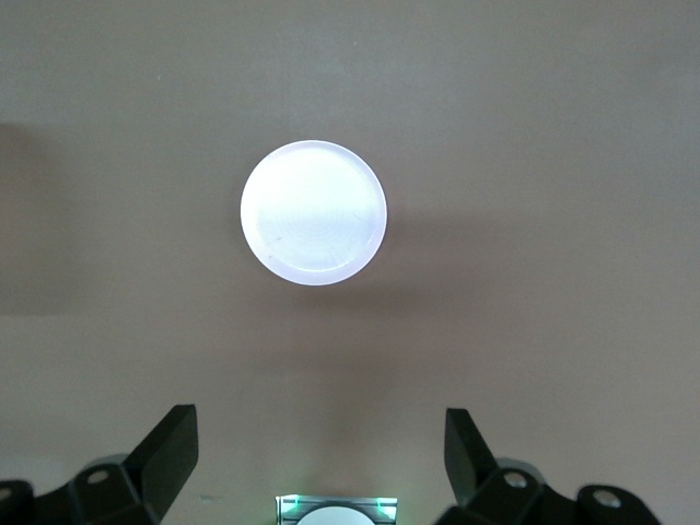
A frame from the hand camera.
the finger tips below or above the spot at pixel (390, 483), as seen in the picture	above
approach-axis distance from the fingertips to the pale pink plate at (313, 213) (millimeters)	401
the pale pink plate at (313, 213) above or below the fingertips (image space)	above
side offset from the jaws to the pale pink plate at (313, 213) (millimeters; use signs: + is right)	-37
